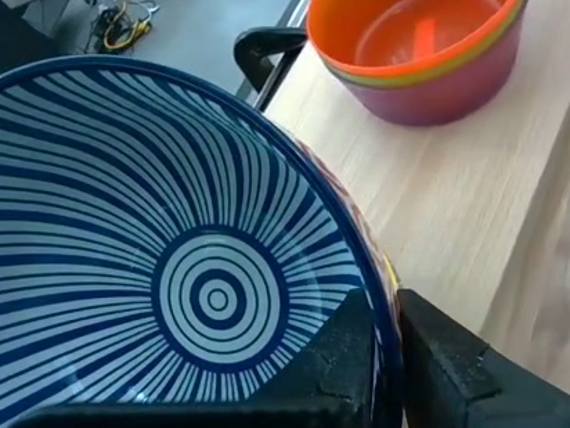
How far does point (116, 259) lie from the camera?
0.159 metres

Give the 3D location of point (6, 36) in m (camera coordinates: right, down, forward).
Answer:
(-1.287, -0.823, 2.293)

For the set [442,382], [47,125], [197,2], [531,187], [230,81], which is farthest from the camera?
[197,2]

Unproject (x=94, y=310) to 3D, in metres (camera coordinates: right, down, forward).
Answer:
(-0.064, 0.033, 0.160)

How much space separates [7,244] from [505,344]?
225 millimetres

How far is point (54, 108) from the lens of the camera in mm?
136

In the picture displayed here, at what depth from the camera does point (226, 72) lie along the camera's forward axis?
2212 mm

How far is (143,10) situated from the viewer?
2963 mm

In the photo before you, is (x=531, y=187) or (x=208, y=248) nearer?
(x=208, y=248)

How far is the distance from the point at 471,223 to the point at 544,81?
0.094 metres

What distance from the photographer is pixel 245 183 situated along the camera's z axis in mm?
134

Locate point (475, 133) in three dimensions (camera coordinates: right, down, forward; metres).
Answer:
(0.106, -0.045, 0.239)

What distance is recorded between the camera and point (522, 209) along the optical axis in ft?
0.678

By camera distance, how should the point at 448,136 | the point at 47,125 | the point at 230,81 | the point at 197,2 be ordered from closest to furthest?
the point at 47,125 → the point at 448,136 → the point at 230,81 → the point at 197,2

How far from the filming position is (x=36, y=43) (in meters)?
2.428

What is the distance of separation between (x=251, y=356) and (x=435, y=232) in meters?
0.123

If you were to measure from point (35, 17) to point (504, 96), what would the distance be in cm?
370.5

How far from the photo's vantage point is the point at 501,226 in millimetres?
208

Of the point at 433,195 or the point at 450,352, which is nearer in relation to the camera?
the point at 450,352

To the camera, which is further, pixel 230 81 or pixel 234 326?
pixel 230 81

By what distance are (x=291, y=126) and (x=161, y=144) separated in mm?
181

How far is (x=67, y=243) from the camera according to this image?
15.8 centimetres

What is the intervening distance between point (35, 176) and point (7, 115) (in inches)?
0.77
